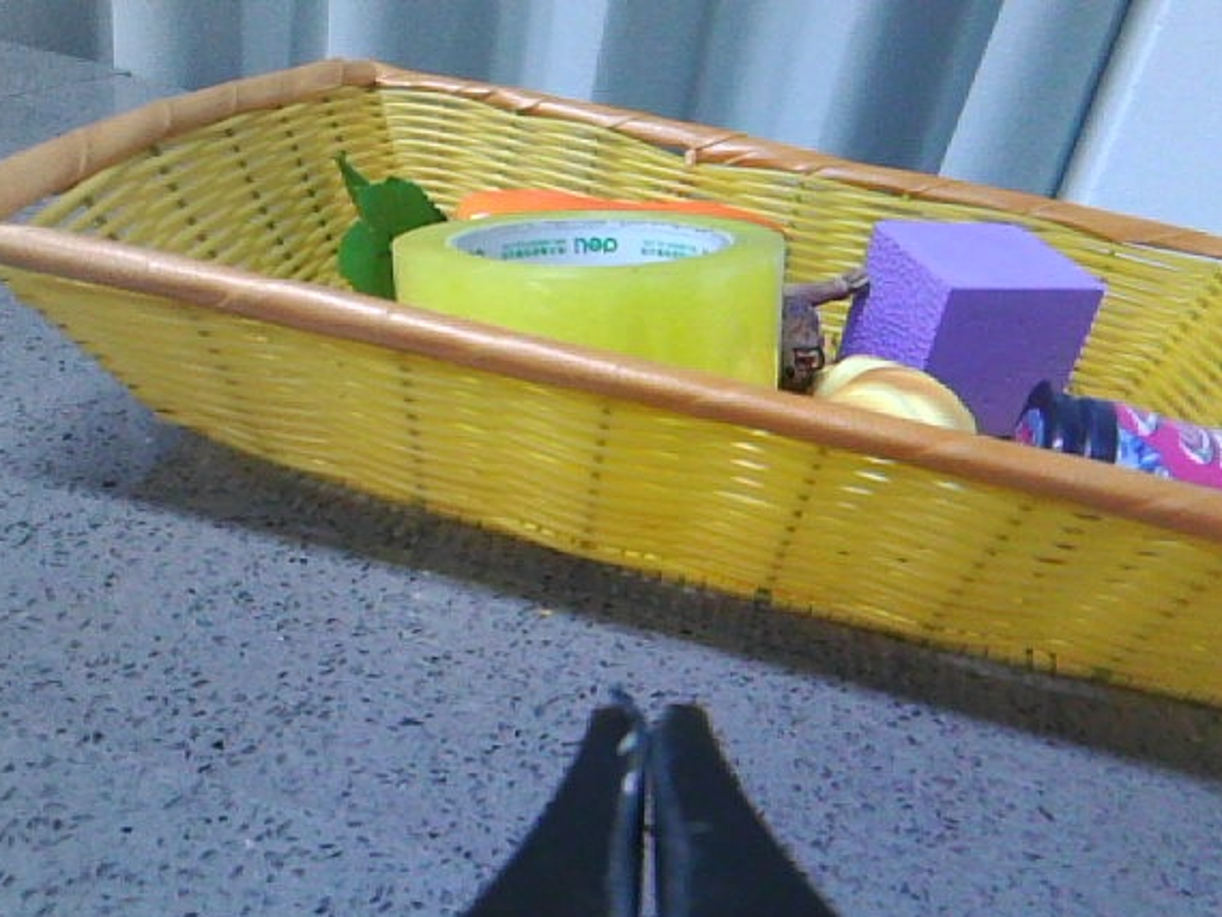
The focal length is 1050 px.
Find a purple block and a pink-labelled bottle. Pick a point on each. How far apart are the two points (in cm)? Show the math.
Purple block: pixel (976, 318), depth ≈ 34.5 cm
Pink-labelled bottle: pixel (1190, 452), depth ≈ 27.3 cm
Offset across the image ≈ 5.7 cm
Depth offset = 34.5 - 27.3 = 7.2 cm
Total distance = √(offset across the image² + depth offset²) = √(5.7² + 7.2²) = 9.2 cm
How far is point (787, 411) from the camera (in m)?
0.205
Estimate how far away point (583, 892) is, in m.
0.077
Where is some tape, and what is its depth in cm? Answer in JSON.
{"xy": [591, 293], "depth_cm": 25.1}
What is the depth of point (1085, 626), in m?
0.237
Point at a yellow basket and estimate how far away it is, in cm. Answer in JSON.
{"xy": [600, 486], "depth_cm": 23.9}
